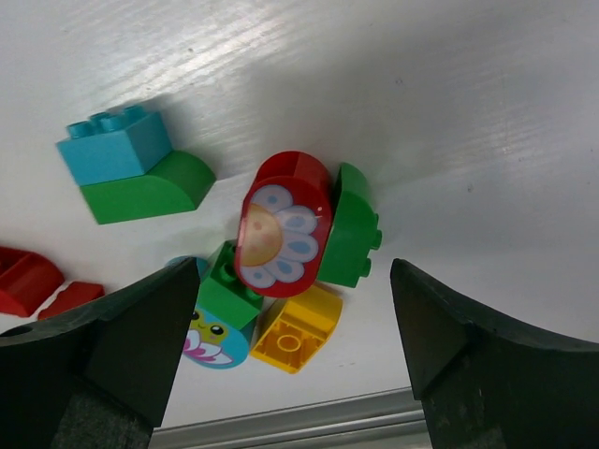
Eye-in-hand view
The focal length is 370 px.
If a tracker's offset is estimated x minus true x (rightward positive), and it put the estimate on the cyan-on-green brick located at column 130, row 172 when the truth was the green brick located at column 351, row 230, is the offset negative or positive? negative
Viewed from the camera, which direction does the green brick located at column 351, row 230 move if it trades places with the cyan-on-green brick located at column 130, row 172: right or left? left
